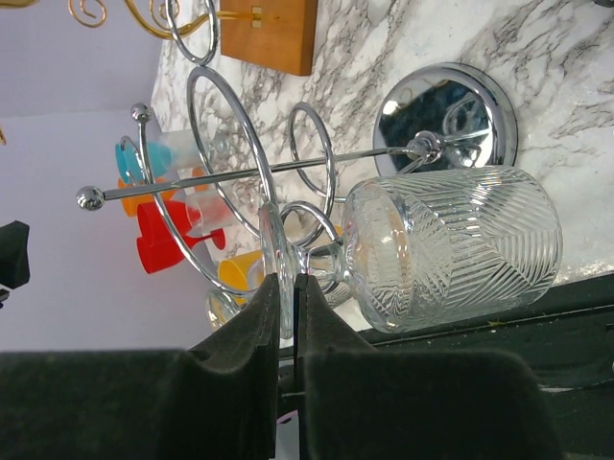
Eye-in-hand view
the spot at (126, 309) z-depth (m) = 0.85
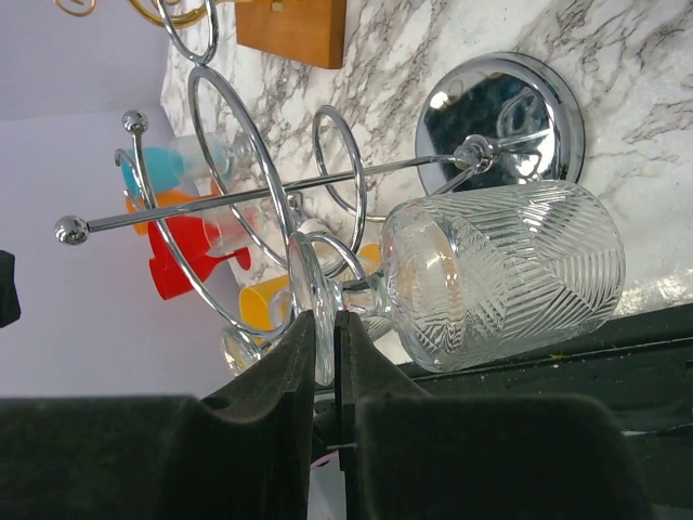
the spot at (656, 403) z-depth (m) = 0.31
